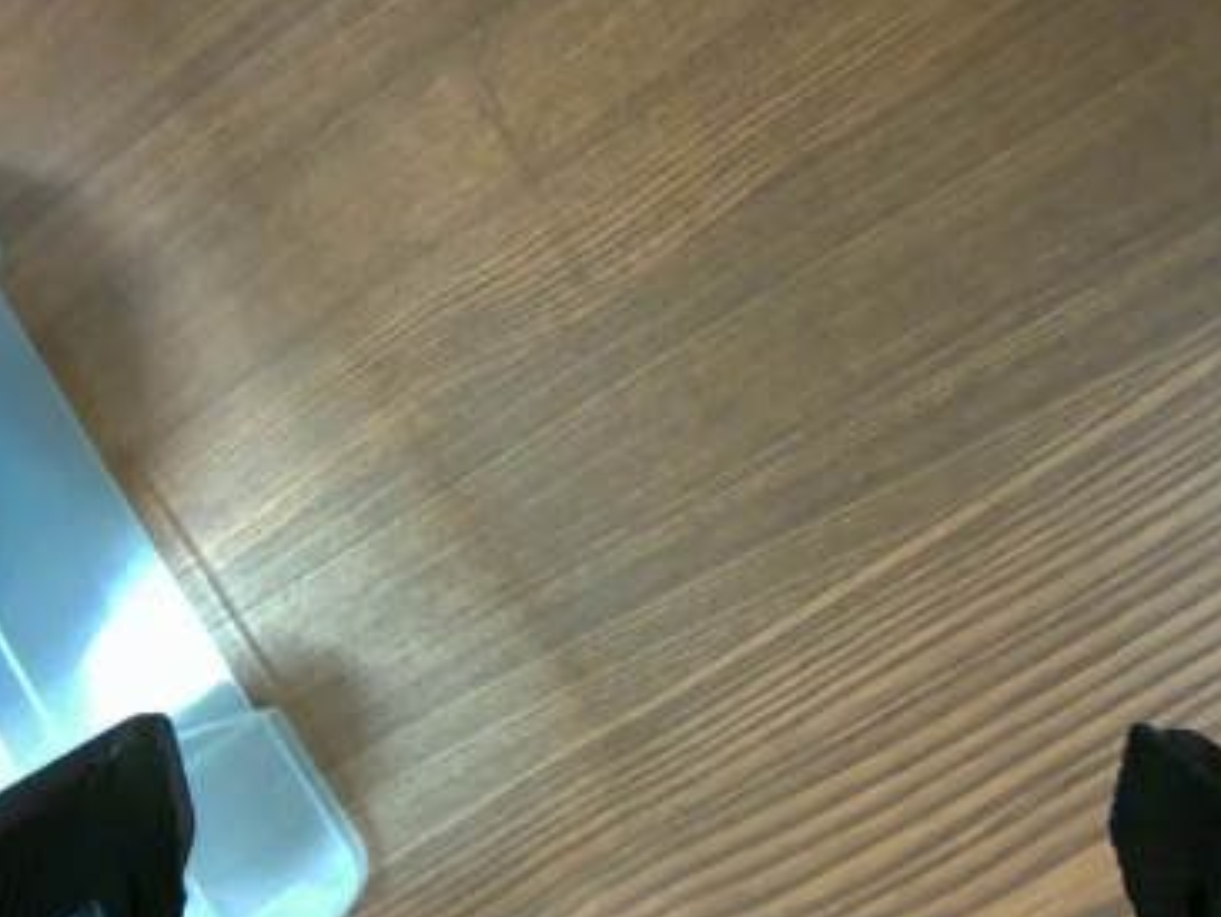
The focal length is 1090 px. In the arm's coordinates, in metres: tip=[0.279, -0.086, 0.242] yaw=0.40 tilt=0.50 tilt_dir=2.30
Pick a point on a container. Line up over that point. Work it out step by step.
Container: pixel (38, 640)
Where the gripper would land: (824, 516)
Error right in the picture ≈ -0.214 m
Error up in the picture ≈ -0.032 m
Picture right, in the arm's axes = (cos(yaw), sin(yaw)) = (cos(0.40), sin(0.40)) = (0.921, 0.389)
Picture up, in the arm's axes = (-sin(yaw), cos(yaw)) = (-0.389, 0.921)
Move = error right × picture right + error up × picture up = -0.214 × (0.921, 0.389) + (-0.032) × (-0.389, 0.921) = (-0.185, -0.113) m
Target = tip + move = (0.279, -0.086) + (-0.185, -0.113) = (0.094, -0.199) m
Length of the move = √((-0.185)² + (-0.113)²) = 0.217 m
Lined up before the move (within 0.02 m)? 0.217 ≥ 0.02, so no
